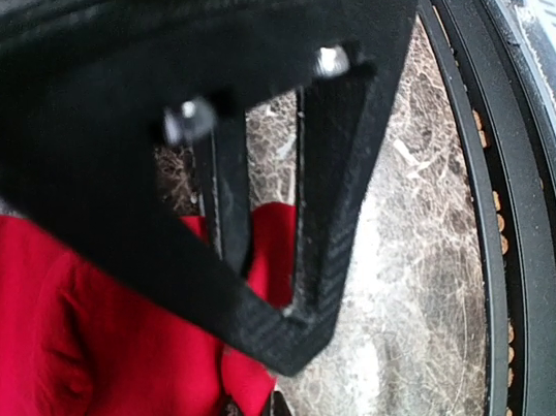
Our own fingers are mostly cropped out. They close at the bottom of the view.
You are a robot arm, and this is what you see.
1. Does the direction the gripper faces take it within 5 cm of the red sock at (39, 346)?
no
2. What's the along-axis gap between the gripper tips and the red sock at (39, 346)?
around 0.6 cm
